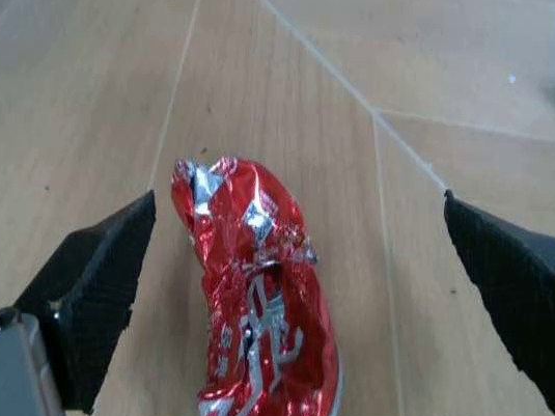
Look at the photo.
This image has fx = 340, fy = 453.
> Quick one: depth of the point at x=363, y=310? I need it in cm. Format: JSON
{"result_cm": 20}
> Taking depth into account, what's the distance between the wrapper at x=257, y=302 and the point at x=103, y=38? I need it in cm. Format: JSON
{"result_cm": 22}
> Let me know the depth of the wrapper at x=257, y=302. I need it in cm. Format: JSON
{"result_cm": 15}
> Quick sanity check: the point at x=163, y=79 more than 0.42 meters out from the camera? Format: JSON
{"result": false}
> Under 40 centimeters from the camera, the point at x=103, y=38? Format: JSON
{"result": true}
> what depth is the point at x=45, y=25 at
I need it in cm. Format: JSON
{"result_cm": 26}
